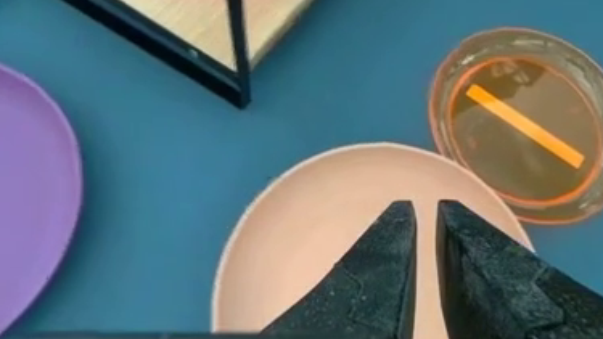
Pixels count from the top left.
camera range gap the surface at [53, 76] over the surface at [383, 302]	0.314 m.
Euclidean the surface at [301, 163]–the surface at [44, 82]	0.186 m.
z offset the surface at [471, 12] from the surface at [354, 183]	0.063 m.
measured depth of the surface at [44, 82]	0.377 m.
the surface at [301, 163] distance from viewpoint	0.332 m.
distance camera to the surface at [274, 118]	0.369 m.
